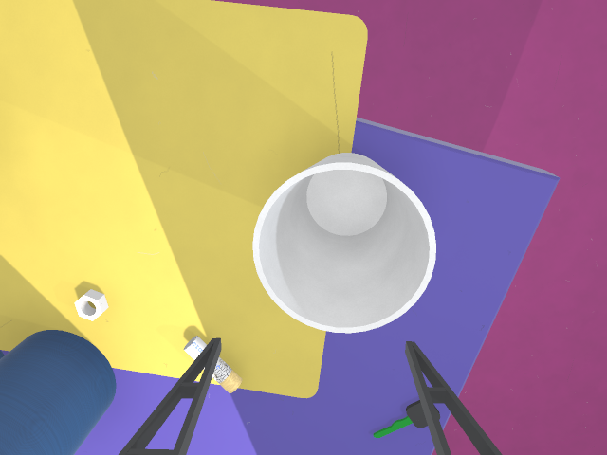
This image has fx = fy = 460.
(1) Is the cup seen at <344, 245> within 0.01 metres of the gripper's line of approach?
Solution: no
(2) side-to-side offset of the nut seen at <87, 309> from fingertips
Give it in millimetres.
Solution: left 173 millimetres
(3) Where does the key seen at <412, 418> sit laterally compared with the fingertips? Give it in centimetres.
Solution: right 7.7 centimetres
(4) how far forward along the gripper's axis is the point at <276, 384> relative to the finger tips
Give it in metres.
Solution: 0.165 metres
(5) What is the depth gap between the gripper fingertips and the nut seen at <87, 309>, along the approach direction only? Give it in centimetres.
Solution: 17.2 centimetres
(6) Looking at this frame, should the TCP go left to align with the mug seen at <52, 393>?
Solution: yes
